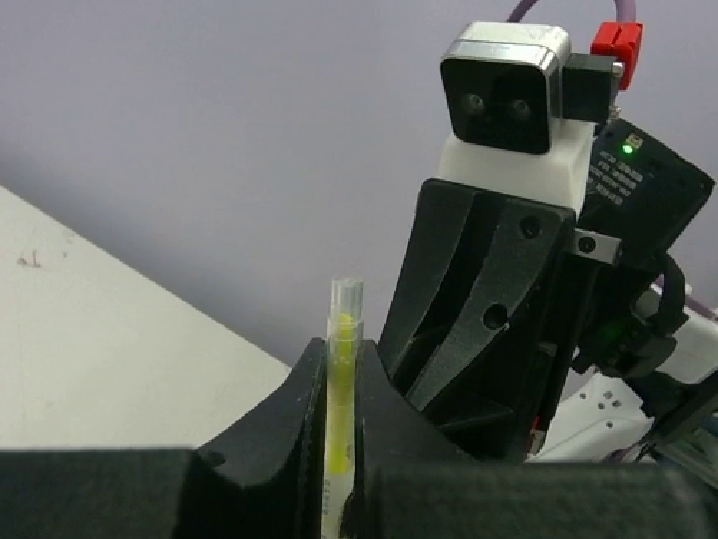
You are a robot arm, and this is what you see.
the spot at pixel (529, 99) depth - 0.190 m
lens-to-spot at pixel (606, 142) distance - 0.252 m
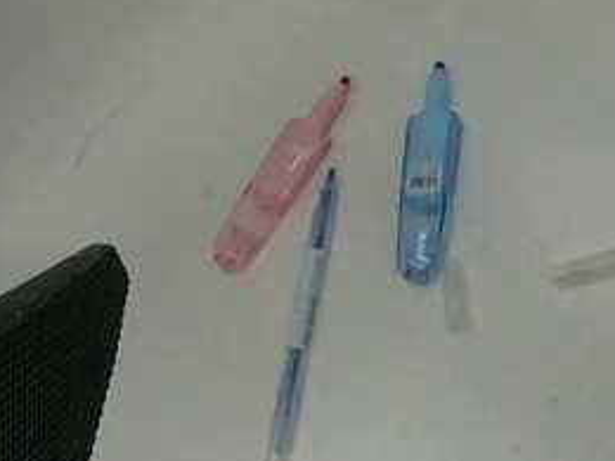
the spot at pixel (83, 88) depth - 0.579 m
lens-to-spot at pixel (275, 450) distance - 0.433 m
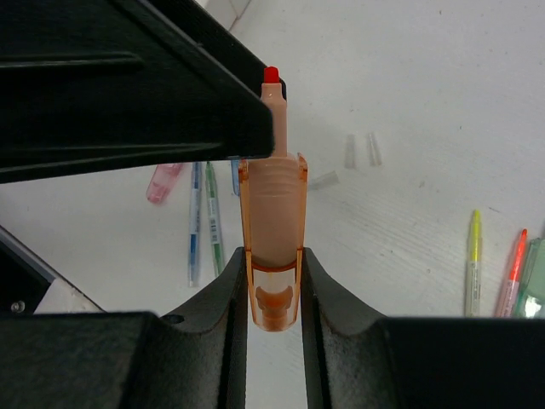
the spot at pixel (370, 391) depth - 0.047 m
lens-to-spot at pixel (38, 174) distance - 0.079 m
